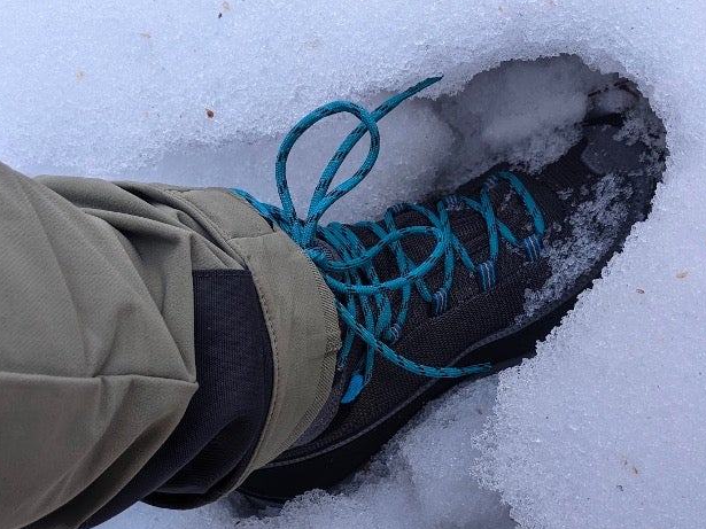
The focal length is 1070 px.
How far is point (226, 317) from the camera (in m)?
0.378
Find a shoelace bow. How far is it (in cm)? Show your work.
Pixel: (388, 235)
Edge pixels: (301, 121), (478, 373)
Size in pixels = sqrt((478 - 301)^2 + (373 - 121)^2) = 308 px
True size ≈ 13.3 cm
Depth = focal length * true size / size in pixels = 1070 * 13.3 / 308 = 46.2 cm
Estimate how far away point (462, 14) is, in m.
0.451
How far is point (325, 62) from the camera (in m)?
0.463
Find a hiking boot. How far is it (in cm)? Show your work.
Pixel: (451, 275)
Edge pixels: (241, 485), (648, 110)
Size in pixels = sqrt((648 - 241)^2 + (485 - 110)^2) = 553 px
True size ≈ 25.7 cm
Depth = focal length * true size / size in pixels = 1070 * 25.7 / 553 = 49.7 cm
